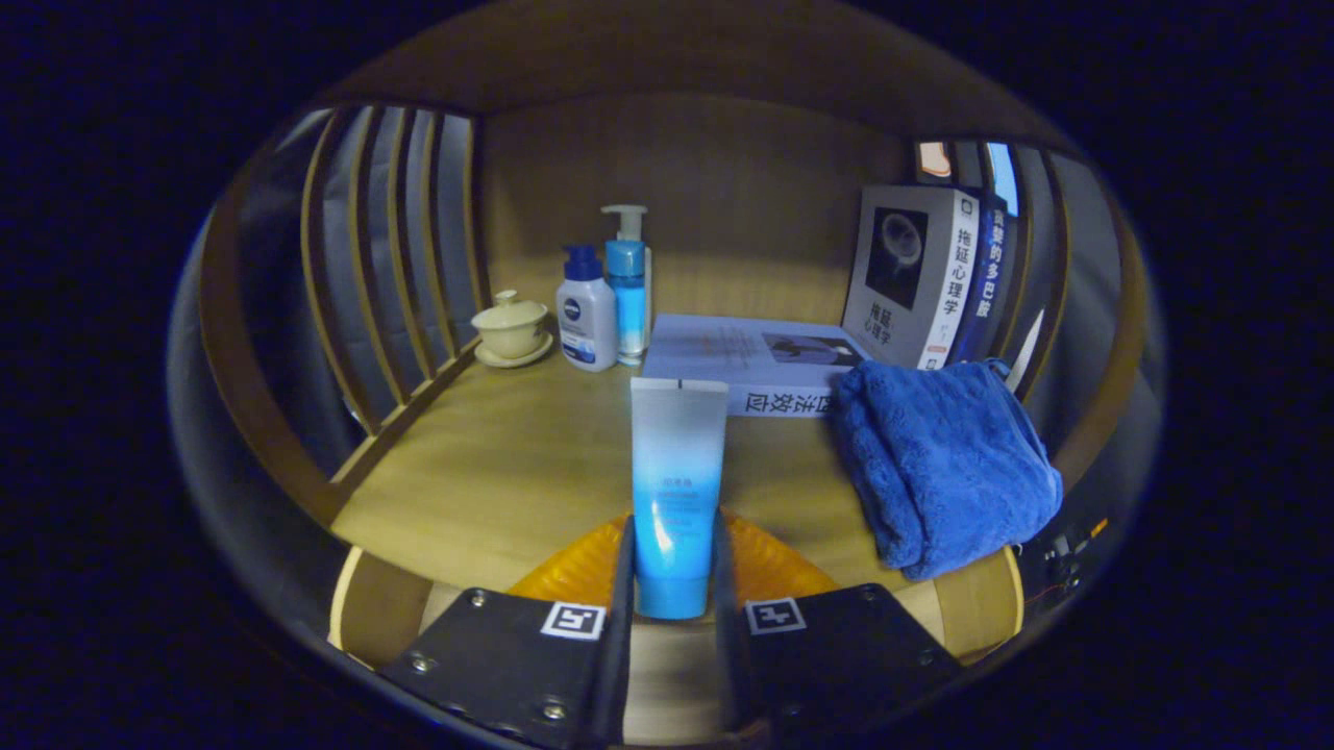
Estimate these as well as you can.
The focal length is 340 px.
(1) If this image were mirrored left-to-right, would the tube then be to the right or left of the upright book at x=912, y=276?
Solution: Right
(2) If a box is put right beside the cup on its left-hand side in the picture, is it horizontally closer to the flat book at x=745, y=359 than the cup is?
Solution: No
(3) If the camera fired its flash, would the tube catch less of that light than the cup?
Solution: No
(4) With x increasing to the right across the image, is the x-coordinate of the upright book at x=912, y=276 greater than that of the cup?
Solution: Yes
